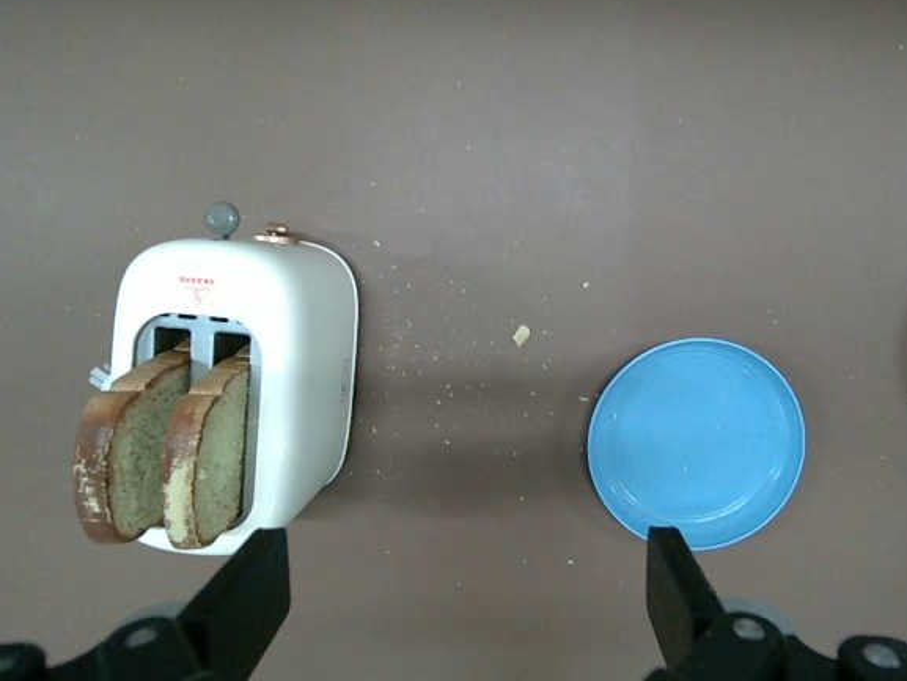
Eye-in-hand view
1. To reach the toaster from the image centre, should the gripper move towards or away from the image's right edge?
away from
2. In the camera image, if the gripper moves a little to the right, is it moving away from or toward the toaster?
away from
